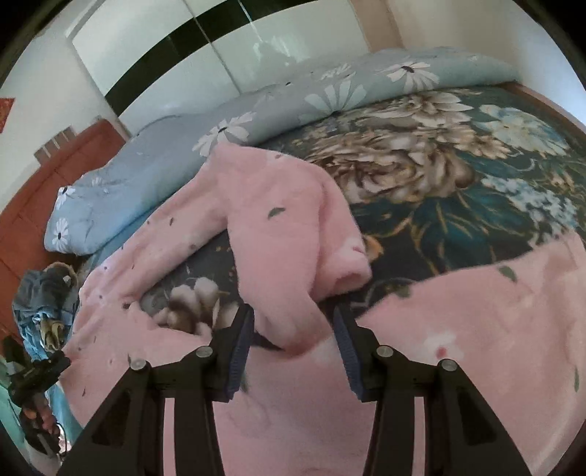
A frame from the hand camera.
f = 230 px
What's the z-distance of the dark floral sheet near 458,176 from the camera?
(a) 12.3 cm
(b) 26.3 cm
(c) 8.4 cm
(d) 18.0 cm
(d)

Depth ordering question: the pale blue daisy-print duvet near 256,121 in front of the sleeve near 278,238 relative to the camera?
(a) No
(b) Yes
(a)

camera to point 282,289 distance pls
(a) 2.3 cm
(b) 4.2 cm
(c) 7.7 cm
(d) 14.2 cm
(d)

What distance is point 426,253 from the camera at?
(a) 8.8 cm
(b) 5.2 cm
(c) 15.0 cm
(c)

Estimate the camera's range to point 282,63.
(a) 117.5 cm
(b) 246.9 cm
(a)

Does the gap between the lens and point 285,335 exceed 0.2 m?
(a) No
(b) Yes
(a)

